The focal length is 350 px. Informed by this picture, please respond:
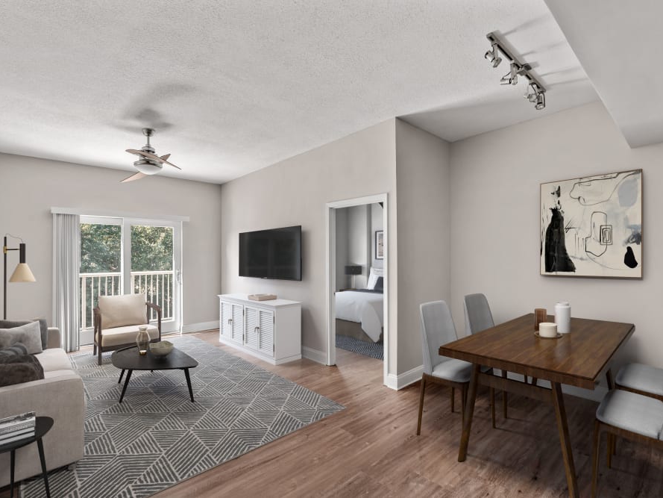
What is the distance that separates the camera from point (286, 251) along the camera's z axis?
16.3 feet

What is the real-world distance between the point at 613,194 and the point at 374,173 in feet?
7.11

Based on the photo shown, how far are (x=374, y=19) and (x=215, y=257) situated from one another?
17.6ft

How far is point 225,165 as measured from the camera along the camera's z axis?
536 cm

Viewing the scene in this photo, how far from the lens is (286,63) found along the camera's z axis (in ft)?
8.46

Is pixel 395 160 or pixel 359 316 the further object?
pixel 359 316

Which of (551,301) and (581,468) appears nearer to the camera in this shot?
(581,468)

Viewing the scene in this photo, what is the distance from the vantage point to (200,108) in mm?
3344

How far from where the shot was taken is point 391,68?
8.80 ft

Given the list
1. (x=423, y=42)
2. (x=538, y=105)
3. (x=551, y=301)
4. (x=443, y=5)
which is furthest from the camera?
(x=551, y=301)

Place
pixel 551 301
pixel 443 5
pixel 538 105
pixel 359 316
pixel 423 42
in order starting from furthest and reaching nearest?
pixel 359 316 > pixel 551 301 > pixel 538 105 > pixel 423 42 > pixel 443 5

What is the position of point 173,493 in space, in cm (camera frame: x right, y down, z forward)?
(-92, 142, 202)

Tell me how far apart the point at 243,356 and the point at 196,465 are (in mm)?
2482

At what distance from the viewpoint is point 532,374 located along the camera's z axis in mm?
1918

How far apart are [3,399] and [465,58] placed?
11.9 feet

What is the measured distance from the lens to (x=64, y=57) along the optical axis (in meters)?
2.43

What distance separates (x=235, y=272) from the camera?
626 centimetres

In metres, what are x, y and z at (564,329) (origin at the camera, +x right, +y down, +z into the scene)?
(1.73, 0.60, 2.66)

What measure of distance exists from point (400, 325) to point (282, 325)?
62.1 inches

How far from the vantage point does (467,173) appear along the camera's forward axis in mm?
4199

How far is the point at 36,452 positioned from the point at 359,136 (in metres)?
3.79

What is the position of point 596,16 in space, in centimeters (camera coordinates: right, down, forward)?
(110, -96, 149)

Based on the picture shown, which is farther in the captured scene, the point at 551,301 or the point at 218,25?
the point at 551,301
